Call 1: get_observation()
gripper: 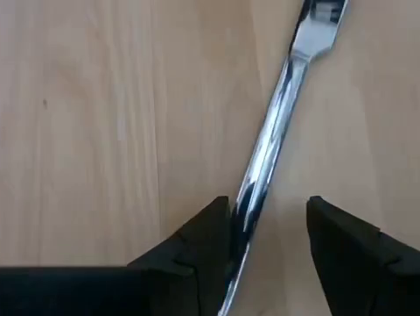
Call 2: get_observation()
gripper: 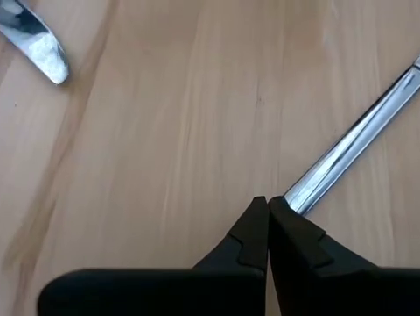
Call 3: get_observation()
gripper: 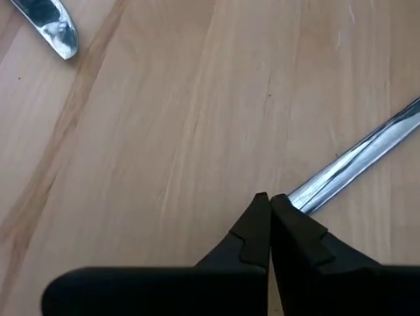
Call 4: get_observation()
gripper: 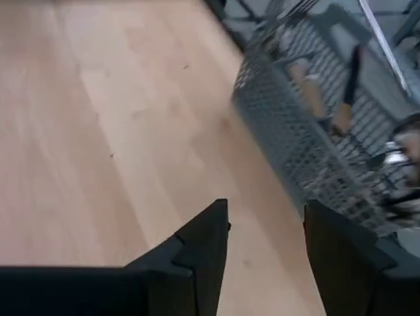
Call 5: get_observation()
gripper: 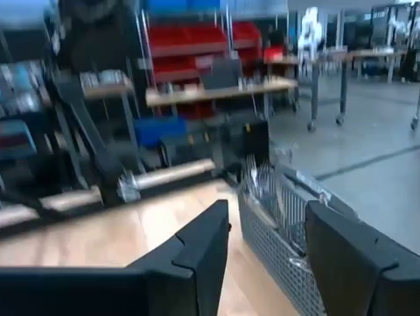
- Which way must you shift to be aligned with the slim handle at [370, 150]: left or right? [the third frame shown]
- right
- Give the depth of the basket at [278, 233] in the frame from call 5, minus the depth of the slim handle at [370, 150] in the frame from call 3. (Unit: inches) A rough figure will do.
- 16 inches
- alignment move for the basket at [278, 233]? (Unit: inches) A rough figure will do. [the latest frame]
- right 2 inches, down 10 inches
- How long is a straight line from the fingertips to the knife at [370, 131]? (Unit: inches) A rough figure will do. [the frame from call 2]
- 2 inches
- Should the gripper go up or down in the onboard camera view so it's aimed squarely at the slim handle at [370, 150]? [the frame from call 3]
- up
